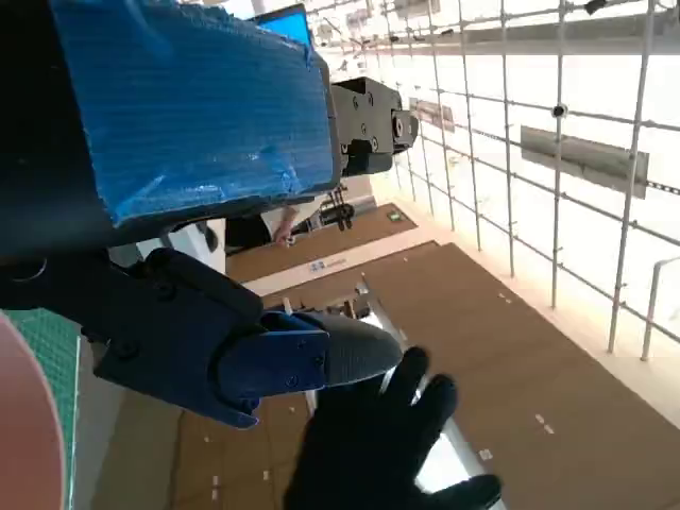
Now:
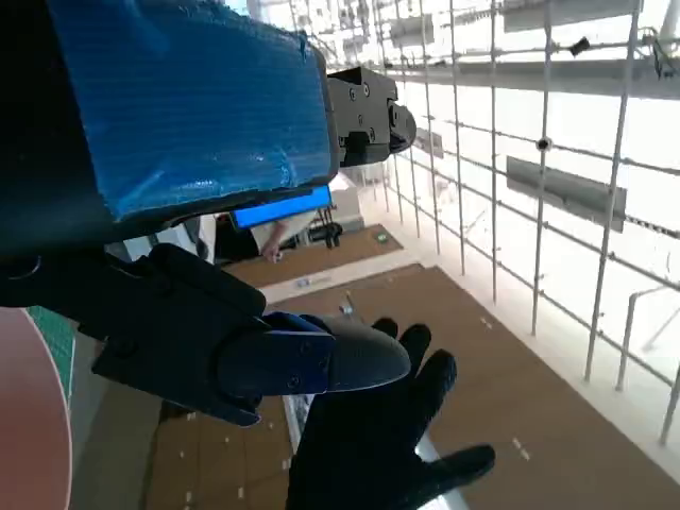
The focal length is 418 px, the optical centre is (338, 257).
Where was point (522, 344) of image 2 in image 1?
[542, 318]
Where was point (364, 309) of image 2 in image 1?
[380, 290]
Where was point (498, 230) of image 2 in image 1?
[514, 203]
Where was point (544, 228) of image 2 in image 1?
[562, 199]
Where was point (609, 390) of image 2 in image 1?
[634, 361]
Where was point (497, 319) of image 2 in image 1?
[516, 293]
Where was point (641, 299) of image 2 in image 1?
[666, 267]
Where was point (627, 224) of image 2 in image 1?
[650, 190]
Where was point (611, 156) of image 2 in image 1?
[631, 119]
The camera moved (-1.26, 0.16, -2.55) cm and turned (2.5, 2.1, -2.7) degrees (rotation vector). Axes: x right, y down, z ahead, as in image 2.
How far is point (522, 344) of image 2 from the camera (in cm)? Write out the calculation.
In image 1: (542, 318)
Lens distortion: small
Without the rotation = (542, 318) rotated by (-2.5, -2.1, 2.7) degrees = (521, 345)
Parallax in x = 521 - 522 = -1 px, too small to triangulate
Depth ≈ 287.2 cm
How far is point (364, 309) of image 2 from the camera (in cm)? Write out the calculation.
In image 1: (380, 290)
Lens distortion: small
Without the rotation = (380, 290) rotated by (-2.5, -2.1, 2.7) degrees = (363, 310)
Parallax in x = 363 - 364 = -1 px, too small to triangulate
Depth ≈ 347.0 cm
